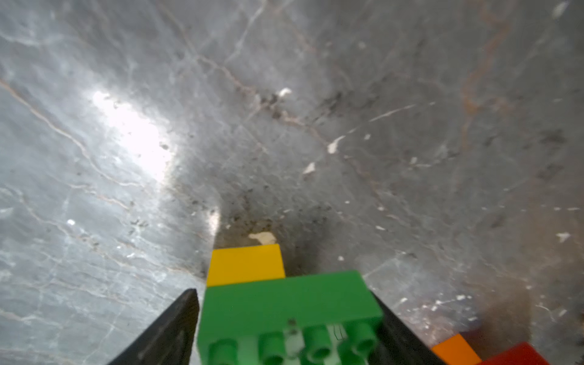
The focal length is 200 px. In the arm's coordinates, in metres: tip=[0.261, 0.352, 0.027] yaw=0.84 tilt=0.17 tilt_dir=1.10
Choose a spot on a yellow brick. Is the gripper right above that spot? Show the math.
Yellow brick: pixel (247, 265)
Going straight down, the gripper lands at: (278, 271)
Gap right in the image ≈ -0.015 m
Gap up in the image ≈ 0.023 m
Image right, in the arm's axes = (cos(yaw), sin(yaw)) = (cos(0.84), sin(0.84)) = (0.667, 0.745)
Image up, in the arm's axes = (-sin(yaw), cos(yaw)) = (-0.745, 0.667)
Move = gap right · image right + gap up · image up = -0.015 · (0.667, 0.745) + 0.023 · (-0.745, 0.667) = (-0.027, 0.004) m
New position = tip + move = (0.261, 0.352) + (-0.027, 0.004) = (0.234, 0.356) m
Distance to move = √((-0.027)² + 0.004²) = 0.027 m
Lined up (within 0.02 m)? 0.027 ≥ 0.02, so no
